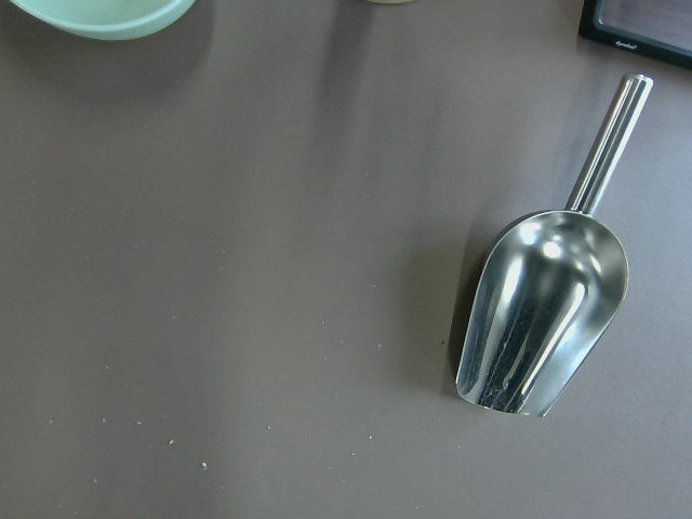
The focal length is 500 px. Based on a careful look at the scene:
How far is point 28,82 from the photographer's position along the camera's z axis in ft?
1.048

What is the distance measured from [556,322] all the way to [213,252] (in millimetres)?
236

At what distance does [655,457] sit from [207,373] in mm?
340

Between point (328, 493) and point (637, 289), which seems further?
point (637, 289)

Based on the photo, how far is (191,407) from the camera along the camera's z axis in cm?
33.4

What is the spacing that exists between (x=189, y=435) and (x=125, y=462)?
44 mm

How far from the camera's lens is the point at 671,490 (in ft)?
1.248

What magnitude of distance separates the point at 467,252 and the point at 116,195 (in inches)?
9.53

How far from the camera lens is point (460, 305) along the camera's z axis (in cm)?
35.8

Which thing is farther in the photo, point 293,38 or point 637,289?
point 637,289

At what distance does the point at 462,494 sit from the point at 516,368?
101mm

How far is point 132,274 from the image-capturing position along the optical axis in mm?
329

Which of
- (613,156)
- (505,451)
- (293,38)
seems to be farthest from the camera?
(505,451)

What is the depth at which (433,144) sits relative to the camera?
0.354 meters

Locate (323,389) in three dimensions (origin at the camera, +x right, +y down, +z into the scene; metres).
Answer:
(-0.016, 0.091, 0.345)

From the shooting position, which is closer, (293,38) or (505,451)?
(293,38)

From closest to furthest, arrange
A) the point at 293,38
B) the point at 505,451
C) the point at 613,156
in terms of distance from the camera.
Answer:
the point at 613,156 < the point at 293,38 < the point at 505,451

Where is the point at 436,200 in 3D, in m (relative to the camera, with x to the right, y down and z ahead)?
(0.063, -0.041, 0.355)

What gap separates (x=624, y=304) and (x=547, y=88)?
17.0cm

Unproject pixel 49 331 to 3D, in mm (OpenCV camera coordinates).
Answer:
(-192, 47, 322)

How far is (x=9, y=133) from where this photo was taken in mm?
318

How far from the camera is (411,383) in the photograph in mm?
353

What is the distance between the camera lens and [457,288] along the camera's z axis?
14.06 inches
